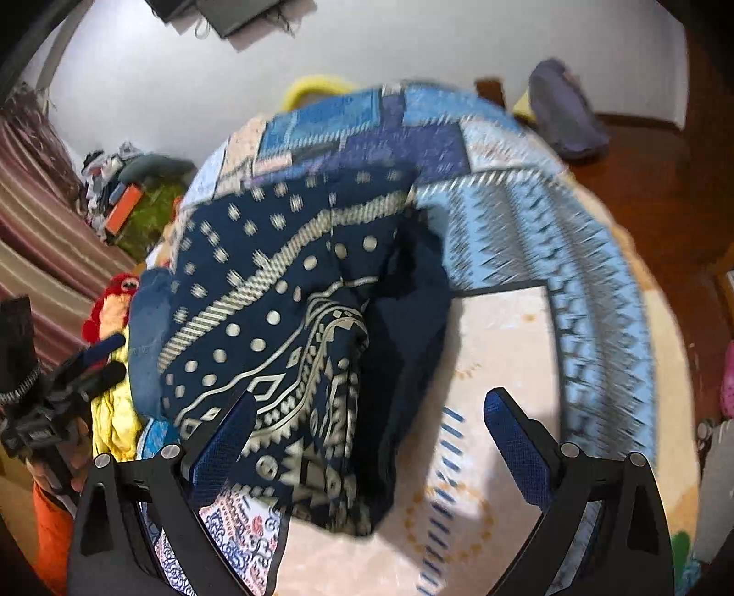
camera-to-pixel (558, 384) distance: 0.138 meters
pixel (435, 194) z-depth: 0.267 meters
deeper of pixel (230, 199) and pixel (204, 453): pixel (230, 199)
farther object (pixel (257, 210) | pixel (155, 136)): pixel (155, 136)
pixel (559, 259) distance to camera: 0.179 meters
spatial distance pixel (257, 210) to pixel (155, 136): 1.766 meters
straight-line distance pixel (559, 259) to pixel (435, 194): 0.143 meters
